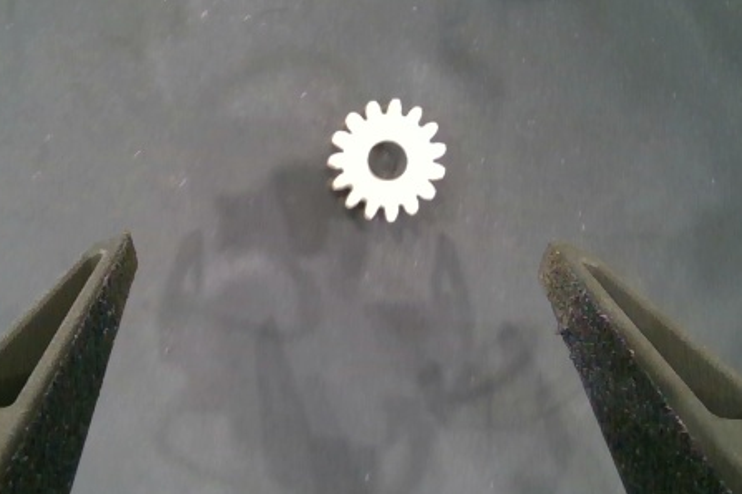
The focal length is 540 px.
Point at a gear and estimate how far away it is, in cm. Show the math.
Pixel: (384, 128)
Edges: (345, 118), (426, 199)
Size in the image = sqrt((426 - 345)^2 + (199 - 118)^2) = 115 px
Actual size ≈ 4.1 cm
Distance = focal length * actual size / size in the image = 540 * 4.1 / 115 = 19.3 cm
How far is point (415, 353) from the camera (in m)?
0.230
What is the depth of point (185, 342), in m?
0.224
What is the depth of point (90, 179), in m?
0.212
